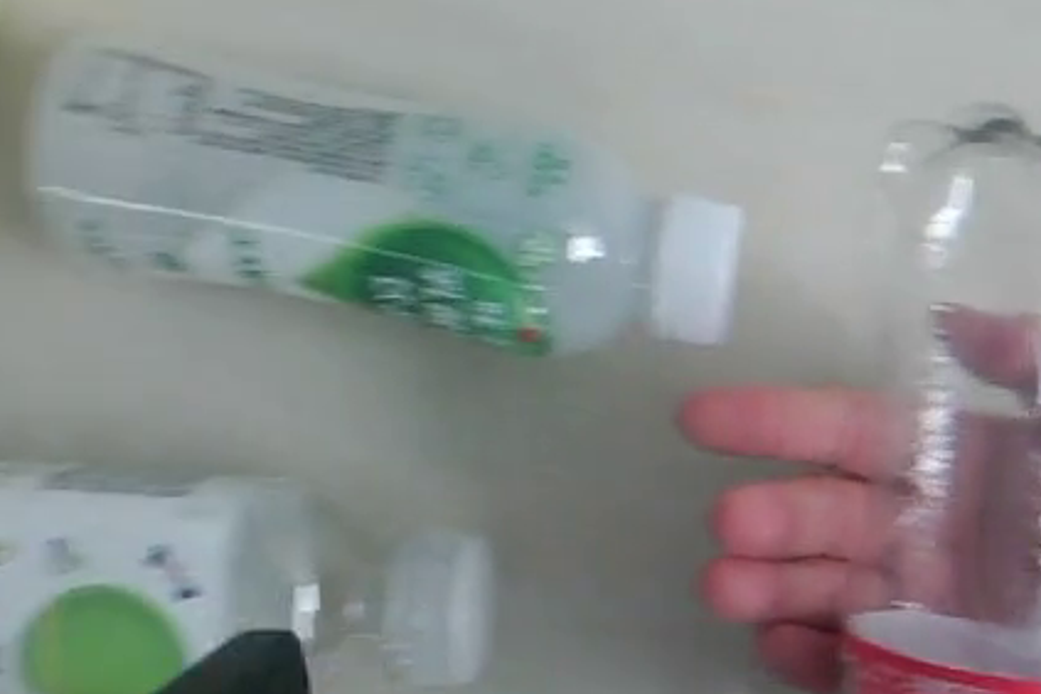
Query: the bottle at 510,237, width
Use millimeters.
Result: 51 millimeters.
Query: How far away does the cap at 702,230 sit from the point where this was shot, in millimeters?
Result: 316 millimeters.
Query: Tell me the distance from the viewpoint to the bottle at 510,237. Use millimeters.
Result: 292 millimeters.
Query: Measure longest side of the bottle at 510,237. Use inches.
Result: 6.9 inches.
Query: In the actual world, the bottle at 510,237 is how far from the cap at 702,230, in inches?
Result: 2.1 inches.
